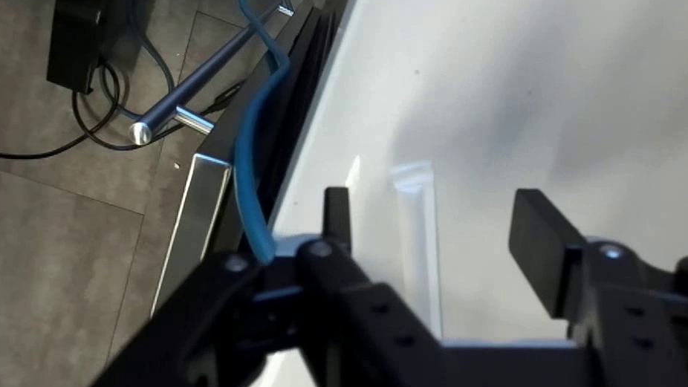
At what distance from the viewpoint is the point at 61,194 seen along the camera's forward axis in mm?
1156

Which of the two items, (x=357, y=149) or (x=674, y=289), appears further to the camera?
(x=357, y=149)

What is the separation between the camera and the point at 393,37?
0.18 metres

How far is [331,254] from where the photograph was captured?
0.12 metres

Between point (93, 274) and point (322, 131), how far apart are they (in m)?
1.22

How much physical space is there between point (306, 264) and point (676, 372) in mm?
69

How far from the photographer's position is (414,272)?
0.715 ft

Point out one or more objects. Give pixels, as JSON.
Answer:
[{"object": "clear strip", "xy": [419, 232]}]

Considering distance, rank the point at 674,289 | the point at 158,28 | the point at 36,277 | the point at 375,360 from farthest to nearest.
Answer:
the point at 36,277, the point at 158,28, the point at 674,289, the point at 375,360

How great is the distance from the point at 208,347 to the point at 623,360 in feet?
0.22

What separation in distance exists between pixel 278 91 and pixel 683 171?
0.23 metres

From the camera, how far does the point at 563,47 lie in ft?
0.59

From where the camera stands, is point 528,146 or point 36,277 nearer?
point 528,146

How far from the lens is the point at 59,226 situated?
1193 millimetres

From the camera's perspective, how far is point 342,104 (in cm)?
18.8

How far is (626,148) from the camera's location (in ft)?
0.64

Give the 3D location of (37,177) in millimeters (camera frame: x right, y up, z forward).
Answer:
(-645, 35, 1135)

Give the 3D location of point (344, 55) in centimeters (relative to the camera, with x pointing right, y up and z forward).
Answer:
(0.0, 4.6, 18.0)
